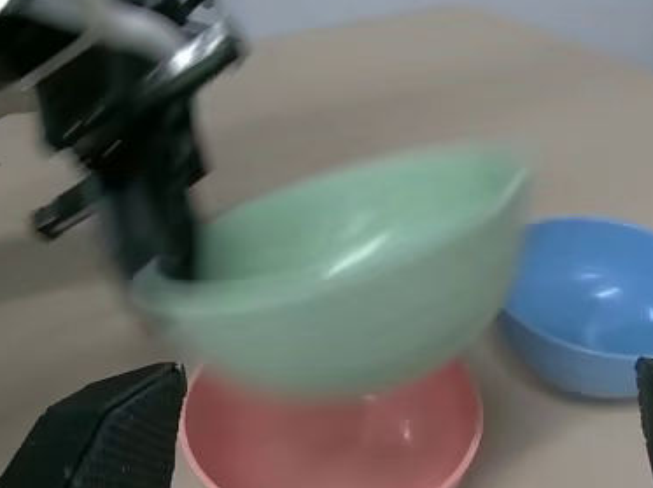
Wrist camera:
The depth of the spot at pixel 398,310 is 0.21 metres.
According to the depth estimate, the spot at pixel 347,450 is 0.32 metres from the camera.
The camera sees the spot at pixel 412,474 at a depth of 0.31 metres.
